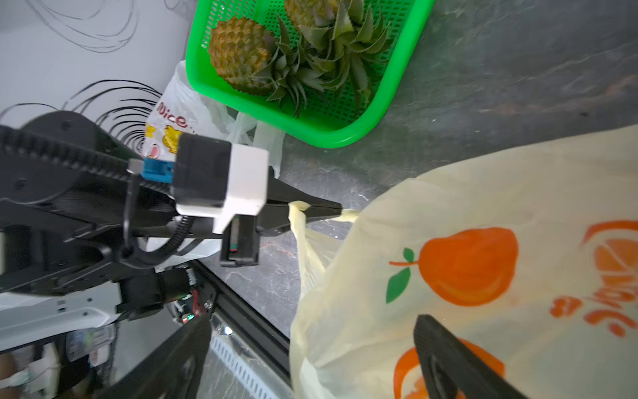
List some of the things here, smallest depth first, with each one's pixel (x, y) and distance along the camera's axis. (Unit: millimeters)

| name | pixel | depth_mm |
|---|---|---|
| pineapple | [344, 39] | 252 |
| pineapple | [242, 52] | 315 |

